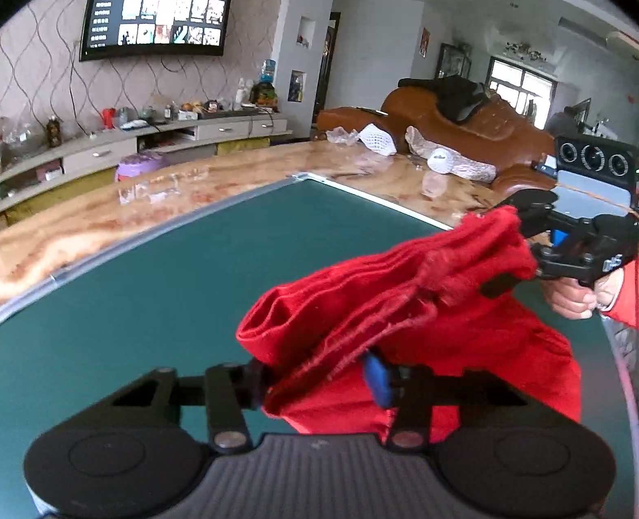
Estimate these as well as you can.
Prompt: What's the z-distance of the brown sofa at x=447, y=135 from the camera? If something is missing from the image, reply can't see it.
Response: 184.0 centimeters.

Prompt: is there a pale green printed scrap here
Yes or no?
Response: No.

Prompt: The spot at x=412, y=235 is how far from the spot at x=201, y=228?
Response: 26.2 centimeters.

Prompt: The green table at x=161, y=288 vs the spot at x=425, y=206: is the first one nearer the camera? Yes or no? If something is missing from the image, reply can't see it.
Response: Yes.

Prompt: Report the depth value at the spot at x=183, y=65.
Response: 176.4 centimeters.

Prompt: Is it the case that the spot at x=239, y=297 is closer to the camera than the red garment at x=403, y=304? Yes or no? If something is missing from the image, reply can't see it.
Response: No.

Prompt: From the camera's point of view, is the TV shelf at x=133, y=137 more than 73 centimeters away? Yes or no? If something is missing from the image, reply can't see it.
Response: Yes.

